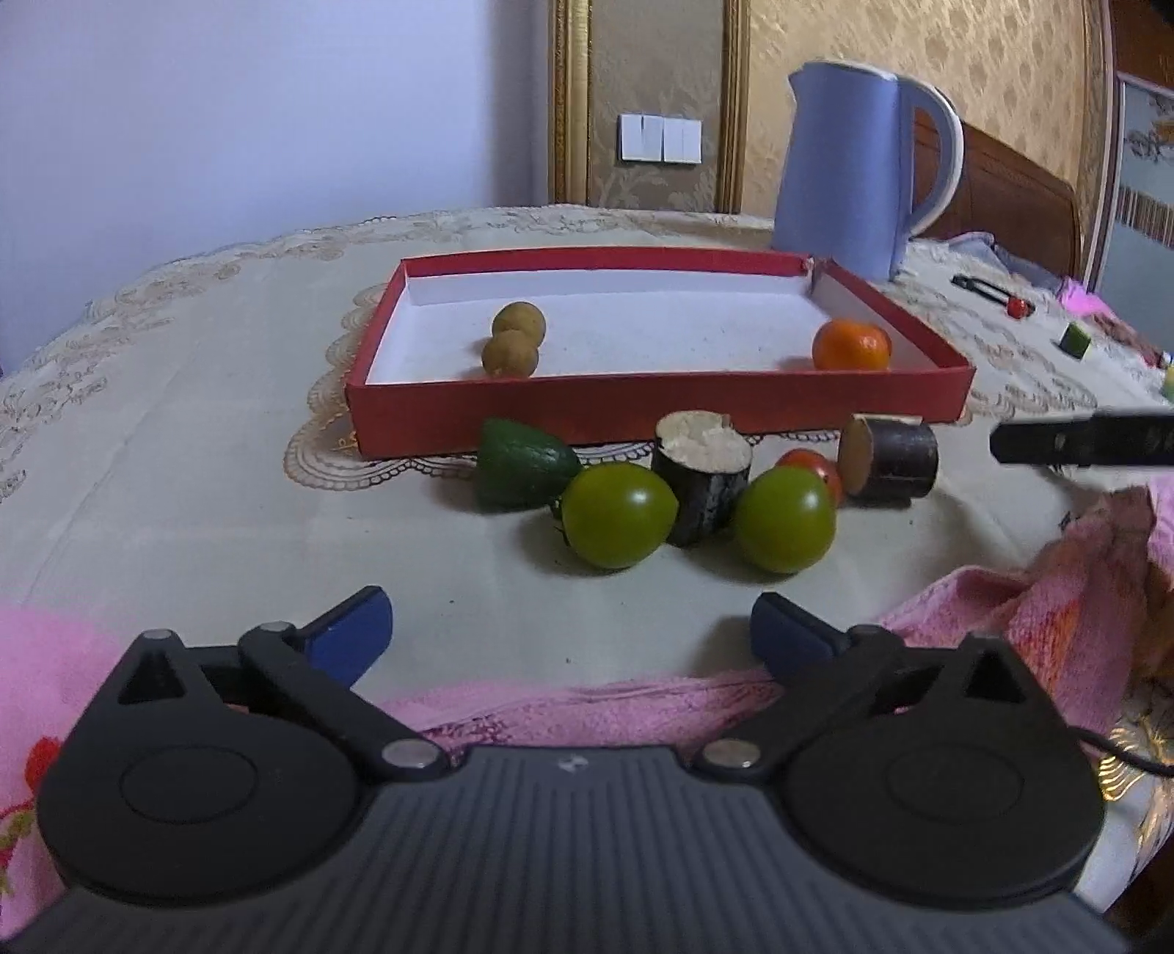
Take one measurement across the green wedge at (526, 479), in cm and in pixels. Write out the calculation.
Actual size ≈ 2.8 cm
Opposite edges: (521, 510), (535, 428)
Size in the image = sqrt((535 - 521)^2 + (510 - 428)^2) = 83 px
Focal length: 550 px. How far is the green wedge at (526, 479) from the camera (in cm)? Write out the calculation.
Distance = focal length * actual size / size in the image = 550 * 2.8 / 83 = 18.6 cm
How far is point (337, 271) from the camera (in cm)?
44.1
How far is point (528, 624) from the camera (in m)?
0.149
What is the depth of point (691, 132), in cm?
87.6
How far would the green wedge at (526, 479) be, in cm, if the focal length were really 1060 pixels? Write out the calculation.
Distance = focal length * actual size / size in the image = 1060 * 2.8 / 83 = 35.8 cm
